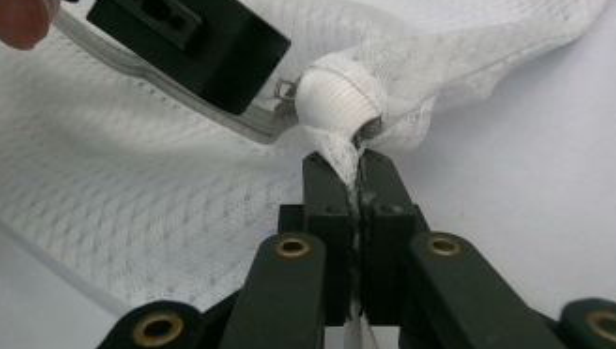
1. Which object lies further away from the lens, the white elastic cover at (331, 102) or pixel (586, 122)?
pixel (586, 122)
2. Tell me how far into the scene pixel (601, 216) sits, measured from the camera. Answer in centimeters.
It's 13.7 centimeters away.
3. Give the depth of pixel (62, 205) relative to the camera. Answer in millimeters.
The camera is 159 millimeters from pixel (62, 205).
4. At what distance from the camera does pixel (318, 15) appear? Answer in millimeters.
Roughly 195 millimeters.
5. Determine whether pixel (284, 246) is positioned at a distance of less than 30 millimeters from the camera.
no
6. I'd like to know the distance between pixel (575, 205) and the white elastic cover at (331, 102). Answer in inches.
~4.0 inches
